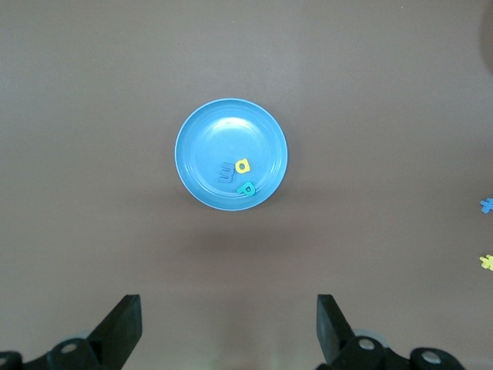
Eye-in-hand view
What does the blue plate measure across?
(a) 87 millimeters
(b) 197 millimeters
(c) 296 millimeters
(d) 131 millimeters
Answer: b
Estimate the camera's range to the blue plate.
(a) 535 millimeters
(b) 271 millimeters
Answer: a
